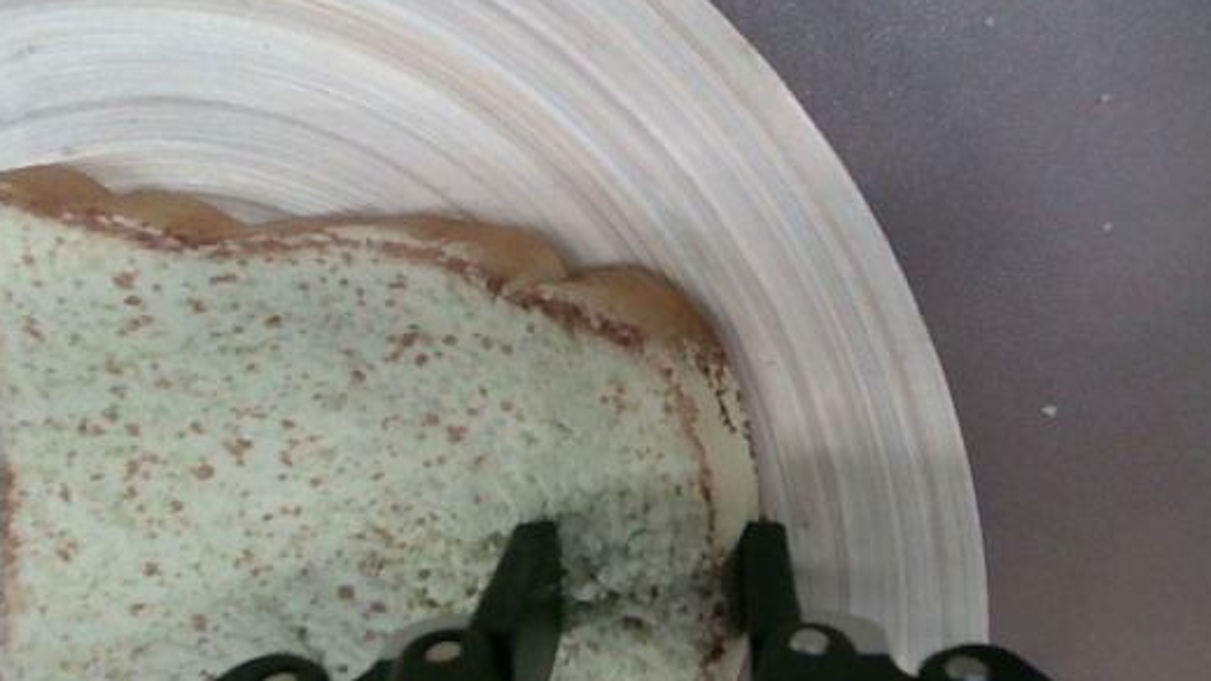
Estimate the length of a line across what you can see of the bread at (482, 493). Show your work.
True size ≈ 13.5 cm
Edge pixels: (0, 468), (755, 508)
Size in pixels = √((755 − 0)² + (508 − 468)²) = 756 px
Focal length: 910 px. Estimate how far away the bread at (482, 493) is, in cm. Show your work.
Distance from the camera = focal length × true size ÷ size in pixels = 910 × 13.5 ÷ 756 = 16.2 cm
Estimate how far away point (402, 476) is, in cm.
15.3
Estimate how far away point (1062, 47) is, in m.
0.172
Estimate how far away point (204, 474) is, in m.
0.158
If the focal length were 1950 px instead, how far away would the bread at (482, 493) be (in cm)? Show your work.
Distance from the camera = focal length × true size ÷ size in pixels = 1950 × 13.5 ÷ 756 = 34.8 cm
